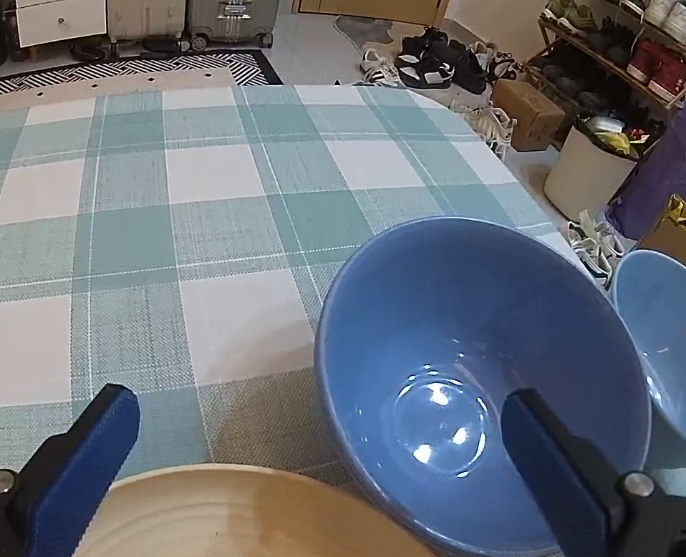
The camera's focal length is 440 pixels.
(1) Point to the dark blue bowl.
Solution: 482,379
